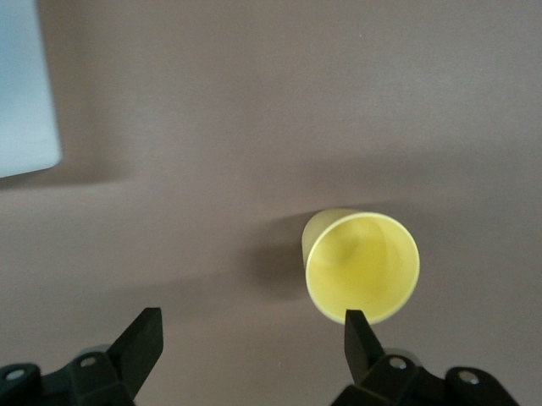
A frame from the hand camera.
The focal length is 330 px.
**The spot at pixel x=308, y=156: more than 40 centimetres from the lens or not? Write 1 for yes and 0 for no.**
0

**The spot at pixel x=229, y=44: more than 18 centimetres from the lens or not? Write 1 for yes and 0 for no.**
1

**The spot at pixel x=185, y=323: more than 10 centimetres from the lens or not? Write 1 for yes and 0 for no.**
1

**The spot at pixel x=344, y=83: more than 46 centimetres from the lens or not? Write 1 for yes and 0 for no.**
0

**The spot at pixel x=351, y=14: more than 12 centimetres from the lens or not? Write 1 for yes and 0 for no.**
1

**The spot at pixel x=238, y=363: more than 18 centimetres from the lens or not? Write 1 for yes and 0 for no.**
1

